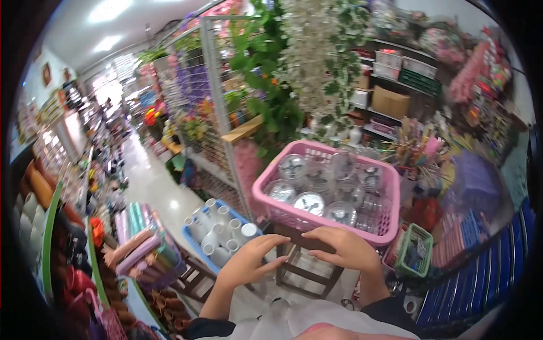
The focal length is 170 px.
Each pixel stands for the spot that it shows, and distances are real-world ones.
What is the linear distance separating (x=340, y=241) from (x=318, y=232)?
0.049 m

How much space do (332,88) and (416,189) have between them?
1578 mm

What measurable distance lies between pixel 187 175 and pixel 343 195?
1.498 m

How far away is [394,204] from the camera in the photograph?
39.3 centimetres

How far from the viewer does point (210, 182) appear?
5.290 ft

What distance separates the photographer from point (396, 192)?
1.368 ft

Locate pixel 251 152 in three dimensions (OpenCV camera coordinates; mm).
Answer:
(-138, -87, 969)

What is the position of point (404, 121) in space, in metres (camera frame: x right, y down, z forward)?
(1.141, -0.414, 1.186)

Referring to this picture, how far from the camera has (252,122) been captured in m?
0.889

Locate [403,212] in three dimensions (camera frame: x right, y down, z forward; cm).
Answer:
(132.0, 45.2, 139.1)

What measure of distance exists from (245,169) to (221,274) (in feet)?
2.457

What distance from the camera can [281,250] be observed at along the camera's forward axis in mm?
766

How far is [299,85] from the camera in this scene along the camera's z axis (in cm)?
71.6

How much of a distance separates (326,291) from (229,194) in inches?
42.81

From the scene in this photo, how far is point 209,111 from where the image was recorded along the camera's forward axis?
0.895 meters

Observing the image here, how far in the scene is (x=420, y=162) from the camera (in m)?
0.972

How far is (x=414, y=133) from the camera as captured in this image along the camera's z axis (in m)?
1.156
